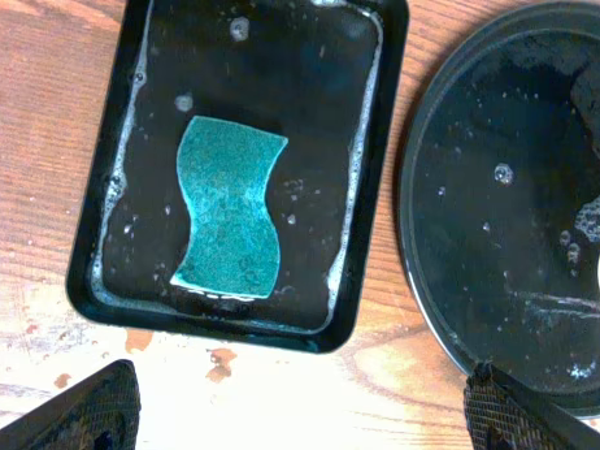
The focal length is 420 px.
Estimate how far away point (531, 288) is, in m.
0.365
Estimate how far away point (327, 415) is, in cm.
32.7
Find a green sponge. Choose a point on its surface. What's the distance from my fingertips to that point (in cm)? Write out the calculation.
Where the fingertips would meet: pixel (299, 384), depth ~ 9.5 cm
Green sponge: pixel (230, 207), depth ~ 30.0 cm
Ahead = object depth - fingertip depth = 30.0 - 9.5 = 20.5 cm
Right of the fingertips ~ -5.1 cm
Down from the fingertips ~ -5.4 cm
Straight-line distance = sqrt(ahead**2 + right**2 + down**2) = sqrt(20.5**2 + (-5.1)**2 + (-5.4)**2) = 21.8 cm
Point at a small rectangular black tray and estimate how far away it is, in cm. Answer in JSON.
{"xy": [118, 195], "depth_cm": 28.7}
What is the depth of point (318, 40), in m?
0.323
